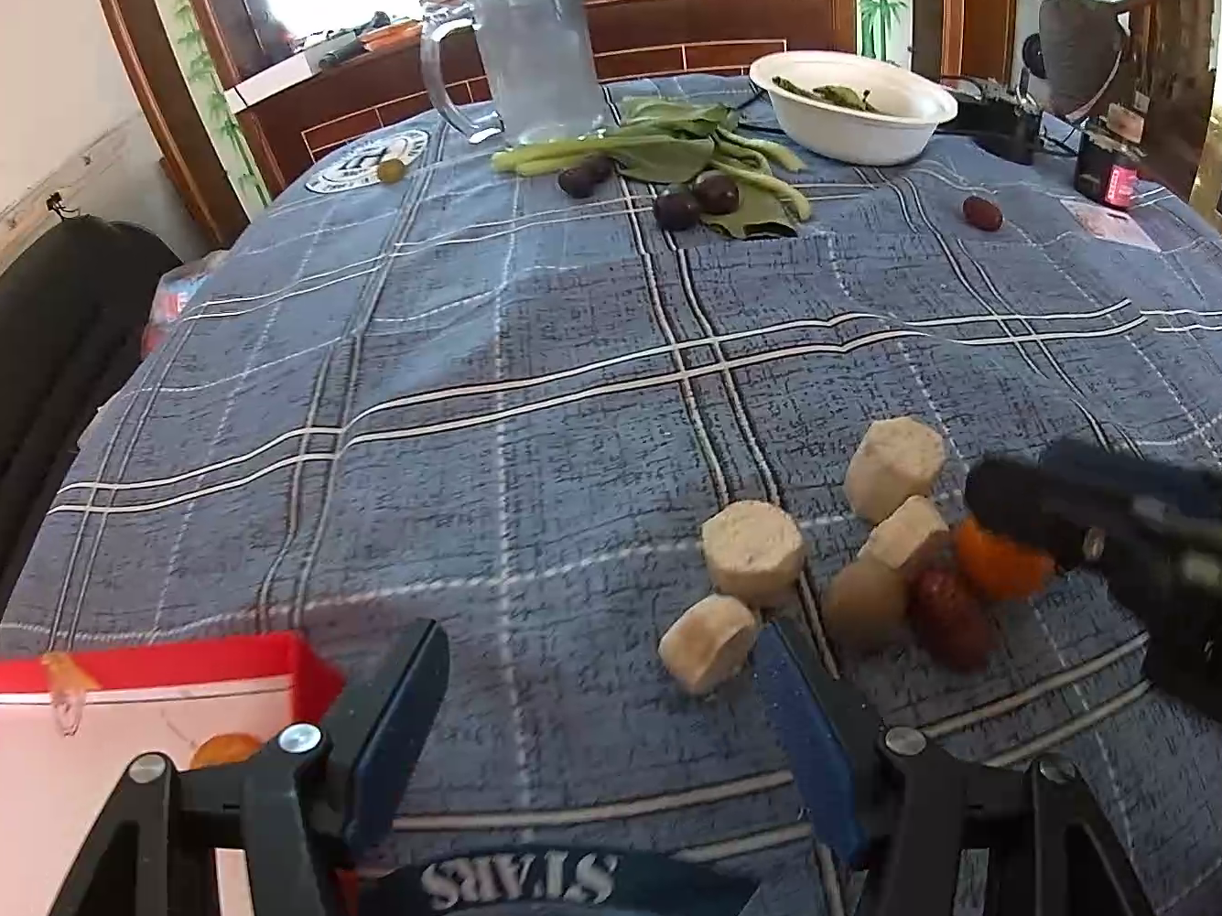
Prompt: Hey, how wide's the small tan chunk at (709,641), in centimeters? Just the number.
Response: 2.4

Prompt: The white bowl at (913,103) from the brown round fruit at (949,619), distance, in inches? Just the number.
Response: 15.2

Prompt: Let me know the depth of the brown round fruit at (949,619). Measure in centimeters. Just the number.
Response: 11.9

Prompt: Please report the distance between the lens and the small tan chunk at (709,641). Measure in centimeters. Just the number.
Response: 12.5

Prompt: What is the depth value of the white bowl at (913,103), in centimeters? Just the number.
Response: 29.3

